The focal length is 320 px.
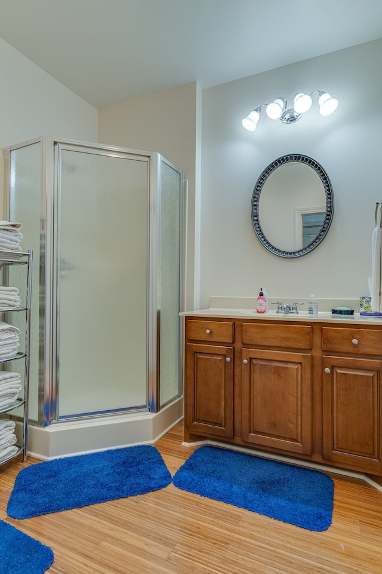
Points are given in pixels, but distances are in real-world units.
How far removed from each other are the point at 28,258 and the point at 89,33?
1580 mm

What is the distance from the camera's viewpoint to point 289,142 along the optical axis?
2.42 m

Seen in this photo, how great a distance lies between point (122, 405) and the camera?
7.16 ft

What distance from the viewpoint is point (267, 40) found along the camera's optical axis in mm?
2201

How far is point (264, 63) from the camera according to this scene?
2418 mm

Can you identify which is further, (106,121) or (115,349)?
(106,121)

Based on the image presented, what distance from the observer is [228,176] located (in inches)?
104

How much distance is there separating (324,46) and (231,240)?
4.83 feet

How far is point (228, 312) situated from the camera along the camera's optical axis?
222cm

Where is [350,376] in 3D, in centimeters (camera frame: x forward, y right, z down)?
(170, 84, 47)

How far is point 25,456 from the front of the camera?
190 cm

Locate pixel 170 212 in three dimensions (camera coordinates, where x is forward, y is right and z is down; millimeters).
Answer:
(2484, -158, -571)

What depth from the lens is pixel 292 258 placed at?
2383mm

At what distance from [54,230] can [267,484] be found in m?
1.89

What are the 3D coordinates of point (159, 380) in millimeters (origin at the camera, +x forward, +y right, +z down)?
(2293, -222, 663)

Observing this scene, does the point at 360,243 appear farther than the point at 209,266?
No

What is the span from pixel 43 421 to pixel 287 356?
4.97 feet

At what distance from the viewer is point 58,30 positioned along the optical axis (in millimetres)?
2150

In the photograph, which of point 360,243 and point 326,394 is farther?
point 360,243

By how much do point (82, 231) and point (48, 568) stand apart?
169 centimetres

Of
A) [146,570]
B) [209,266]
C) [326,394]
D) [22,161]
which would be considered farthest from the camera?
[209,266]

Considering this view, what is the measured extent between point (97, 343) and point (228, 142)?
188cm

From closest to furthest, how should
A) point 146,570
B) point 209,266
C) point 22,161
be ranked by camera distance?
point 146,570, point 22,161, point 209,266
